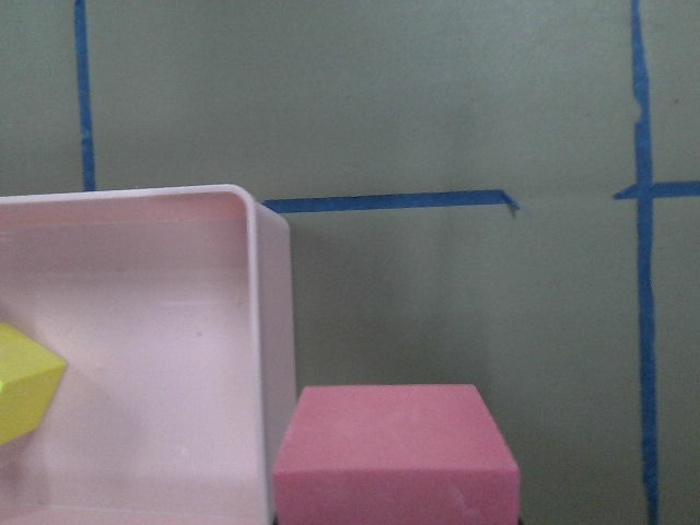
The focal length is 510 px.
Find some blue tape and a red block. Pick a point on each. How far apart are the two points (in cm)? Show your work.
Blue tape: pixel (81, 19), depth ≈ 38.5 cm
Red block: pixel (407, 454), depth ≈ 13.7 cm
Difference in the image plane ≈ 32.5 cm
Depth difference = 38.5 - 13.7 = 24.8 cm
Total distance = √(difference in the image plane² + depth difference²) = √(32.5² + 24.8²) = 40.9 cm
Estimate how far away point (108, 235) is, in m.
0.38
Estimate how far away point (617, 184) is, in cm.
33.3
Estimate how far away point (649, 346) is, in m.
0.33
